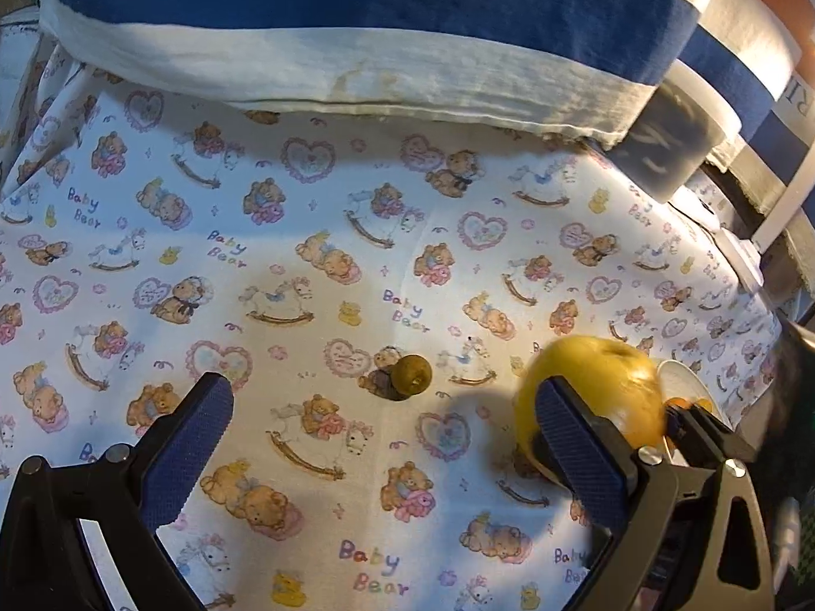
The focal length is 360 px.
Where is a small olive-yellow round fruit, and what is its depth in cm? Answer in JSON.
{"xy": [411, 377], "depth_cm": 19.1}
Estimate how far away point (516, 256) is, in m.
0.264
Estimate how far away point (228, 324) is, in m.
0.193
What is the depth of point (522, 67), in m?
0.144
